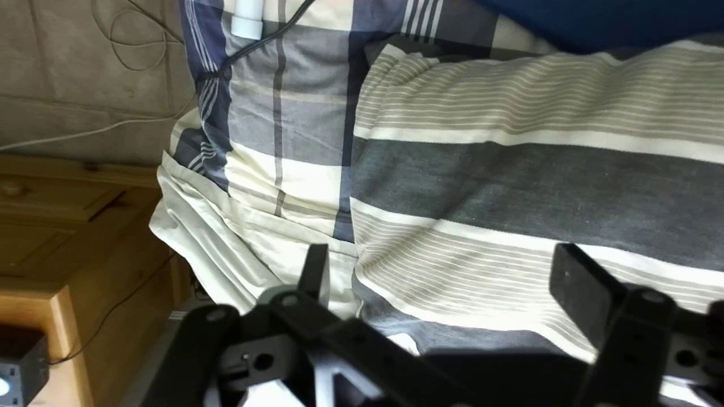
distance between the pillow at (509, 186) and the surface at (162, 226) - 51.8 centimeters
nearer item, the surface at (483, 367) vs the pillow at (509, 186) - the surface at (483, 367)
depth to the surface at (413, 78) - 37.0 centimeters
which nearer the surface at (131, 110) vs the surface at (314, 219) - the surface at (314, 219)
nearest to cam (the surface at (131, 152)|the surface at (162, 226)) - the surface at (162, 226)
